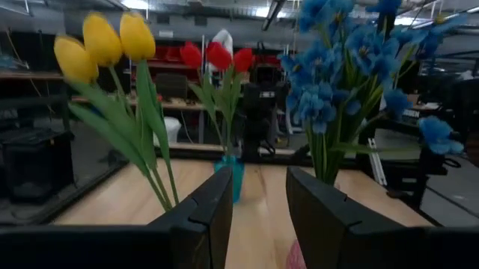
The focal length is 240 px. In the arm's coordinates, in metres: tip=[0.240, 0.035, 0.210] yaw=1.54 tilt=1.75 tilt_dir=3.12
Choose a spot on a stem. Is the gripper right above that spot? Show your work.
Stem: at (110, 67)
Where the gripper would land: below the image
Error right in the image ≈ -0.153 m
Error up in the image ≈ 0.157 m
Image right, in the arm's axes = (cos(yaw), sin(yaw)) = (cos(1.54), sin(1.54)) = (0.031, 1.000)
Image up, in the arm's axes = (-sin(yaw), cos(yaw)) = (-1.000, 0.031)
Move = error right · image right + error up · image up = -0.153 · (0.031, 1.000) + 0.157 · (-1.000, 0.031) = (-0.162, -0.148) m
New position = tip + move = (0.240, 0.035) + (-0.162, -0.148) = (0.078, -0.113) m
Length of the move = √((-0.162)² + (-0.148)²) = 0.219 m
Lined up (within 0.02 m)? 0.219 ≥ 0.02, so no
